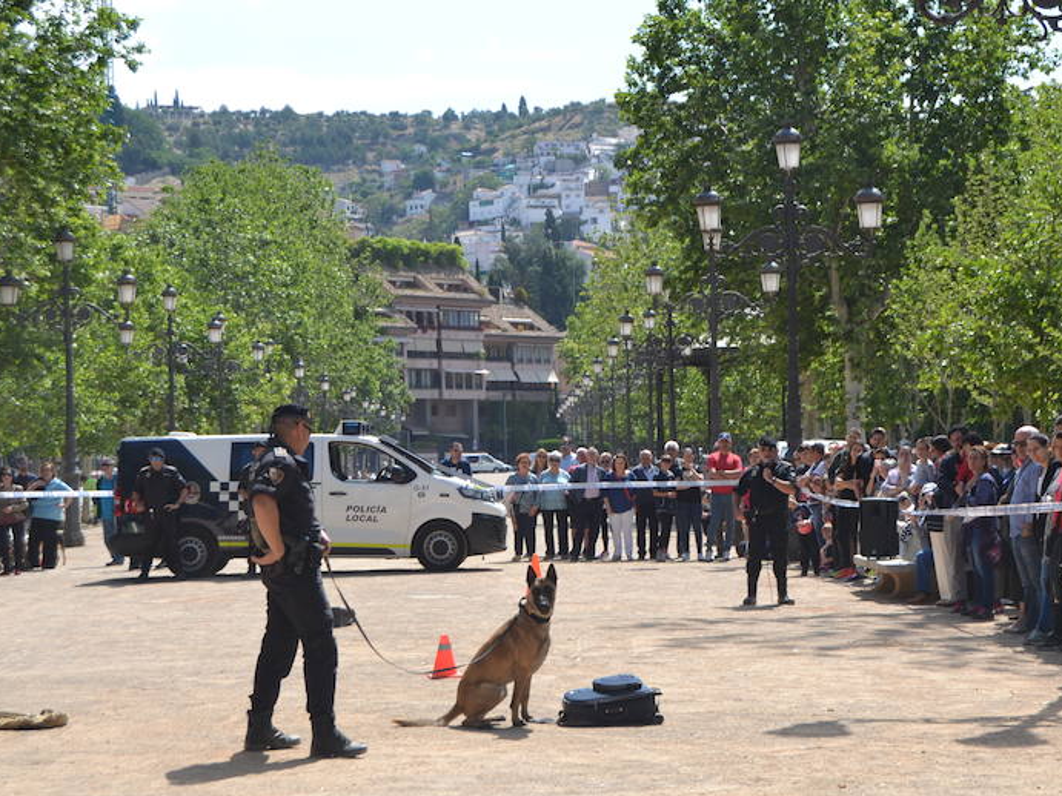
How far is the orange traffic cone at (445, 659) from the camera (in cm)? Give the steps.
Edges: (444, 634), (444, 678)
Actual size: about 32.1 cm
Size in the image = 678 - 634 = 44 px
Focal length: about 1840 px
Distance = focal length * actual size / size in the image = 1840 * 32.1 / 44 = 1342.4 cm
